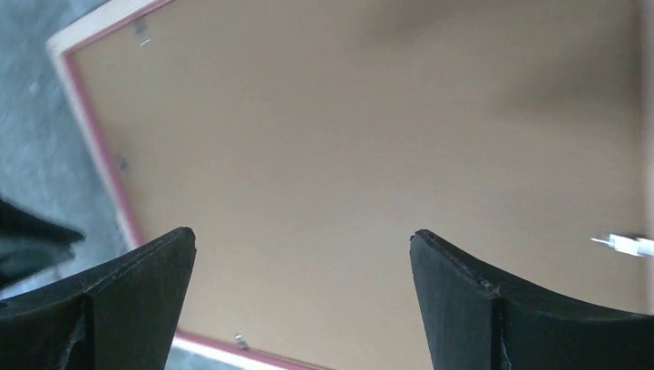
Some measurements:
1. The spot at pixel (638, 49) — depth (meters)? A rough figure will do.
About 0.16 meters from the camera.
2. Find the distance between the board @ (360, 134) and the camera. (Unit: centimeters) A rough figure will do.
The board @ (360, 134) sits about 24 centimeters away.
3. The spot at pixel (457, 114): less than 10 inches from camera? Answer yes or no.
Yes
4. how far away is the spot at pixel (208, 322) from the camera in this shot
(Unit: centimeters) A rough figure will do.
I'd estimate 41 centimeters.
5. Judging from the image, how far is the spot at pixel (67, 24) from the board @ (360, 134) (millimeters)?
About 308 millimeters.
